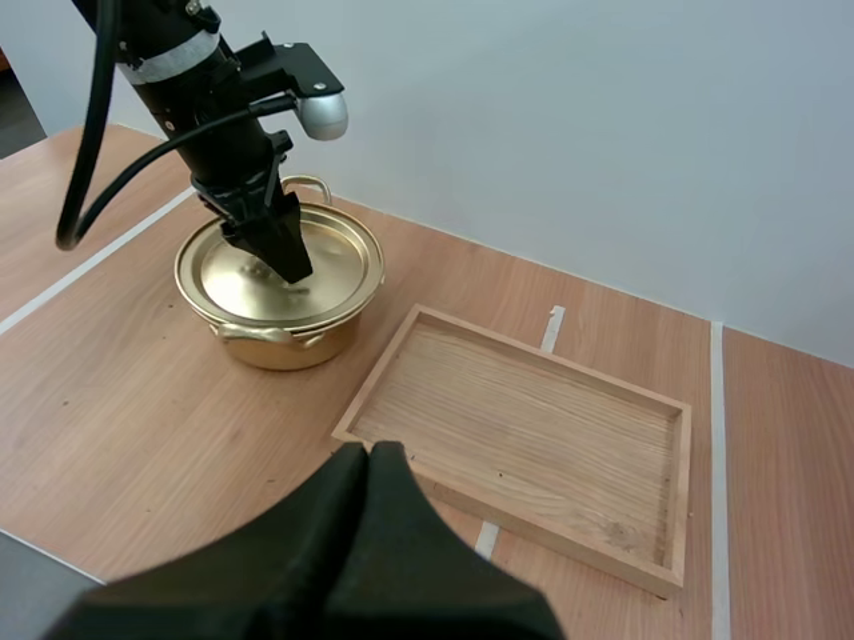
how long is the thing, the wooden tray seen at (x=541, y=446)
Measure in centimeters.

25.8 cm.

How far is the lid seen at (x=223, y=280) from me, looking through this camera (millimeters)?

412 mm.

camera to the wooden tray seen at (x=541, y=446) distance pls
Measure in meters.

0.413 m.

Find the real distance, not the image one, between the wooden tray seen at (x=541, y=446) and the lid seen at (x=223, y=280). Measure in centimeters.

28.6 cm.

